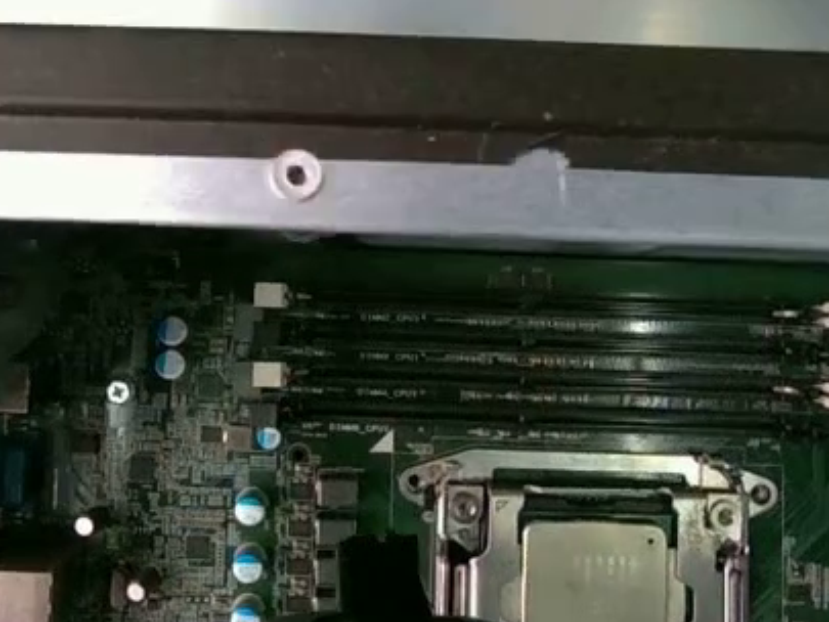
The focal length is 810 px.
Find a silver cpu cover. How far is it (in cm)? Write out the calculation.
Pixel: (559, 545)
Edges: (431, 544), (745, 570)
Apparent size = √((745 - 431)² + (570 - 544)²) = 315 px
True size ≈ 8.3 cm
Depth = focal length × true size / apparent size = 810 × 8.3 / 315 = 21.3 cm
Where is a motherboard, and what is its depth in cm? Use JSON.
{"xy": [678, 459], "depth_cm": 21.9}
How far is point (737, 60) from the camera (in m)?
0.07
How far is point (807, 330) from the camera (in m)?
0.21
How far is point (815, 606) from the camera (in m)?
0.22
